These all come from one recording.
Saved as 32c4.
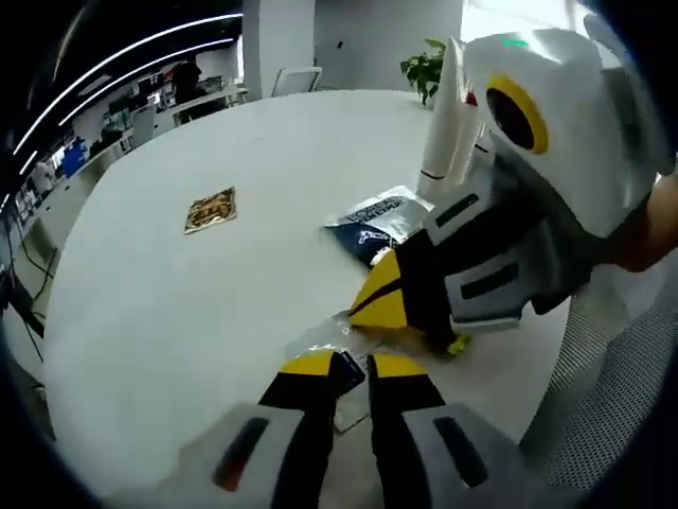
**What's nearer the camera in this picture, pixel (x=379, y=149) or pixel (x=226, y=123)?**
pixel (x=379, y=149)

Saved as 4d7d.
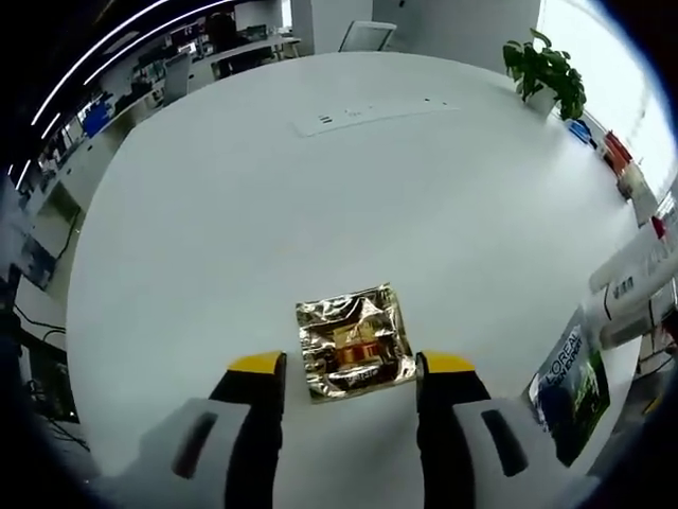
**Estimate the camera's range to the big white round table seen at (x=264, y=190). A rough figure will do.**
19 cm

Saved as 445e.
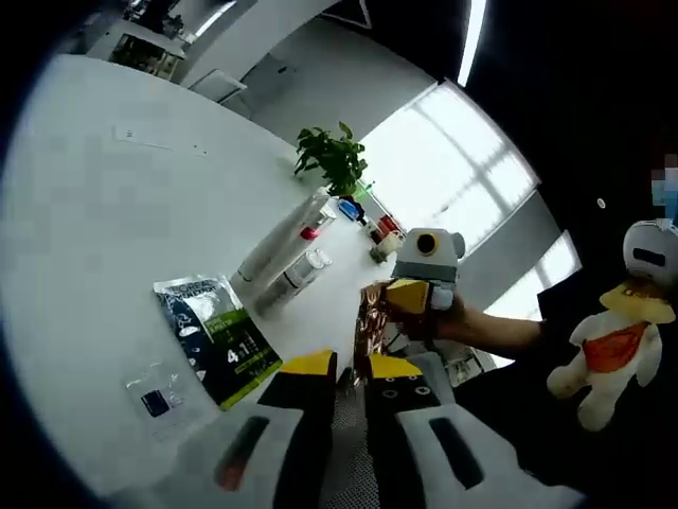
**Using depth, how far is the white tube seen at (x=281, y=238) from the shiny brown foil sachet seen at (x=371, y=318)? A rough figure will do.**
16 cm

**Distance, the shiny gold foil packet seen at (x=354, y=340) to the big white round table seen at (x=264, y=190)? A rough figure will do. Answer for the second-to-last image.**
15 cm

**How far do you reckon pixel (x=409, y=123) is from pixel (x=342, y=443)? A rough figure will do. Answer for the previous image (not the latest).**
34 cm

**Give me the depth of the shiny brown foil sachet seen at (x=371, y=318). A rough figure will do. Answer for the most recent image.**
14 cm

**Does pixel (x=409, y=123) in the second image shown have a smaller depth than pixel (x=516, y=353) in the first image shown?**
no

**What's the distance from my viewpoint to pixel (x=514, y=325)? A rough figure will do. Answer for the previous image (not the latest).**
13 cm

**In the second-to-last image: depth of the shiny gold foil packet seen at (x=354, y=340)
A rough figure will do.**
13 cm

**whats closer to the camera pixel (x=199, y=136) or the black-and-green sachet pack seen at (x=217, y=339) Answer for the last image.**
the black-and-green sachet pack seen at (x=217, y=339)

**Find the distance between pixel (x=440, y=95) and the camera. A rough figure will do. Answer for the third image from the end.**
15 cm

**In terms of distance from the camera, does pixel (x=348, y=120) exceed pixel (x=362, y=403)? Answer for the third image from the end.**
yes

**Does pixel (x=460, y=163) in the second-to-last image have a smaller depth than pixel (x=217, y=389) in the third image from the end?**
no

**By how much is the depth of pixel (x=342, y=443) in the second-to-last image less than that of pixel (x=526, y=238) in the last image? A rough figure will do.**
192 cm

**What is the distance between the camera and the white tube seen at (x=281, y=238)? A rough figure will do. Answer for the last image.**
26 cm

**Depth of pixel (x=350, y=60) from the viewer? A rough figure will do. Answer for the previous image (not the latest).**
49 cm

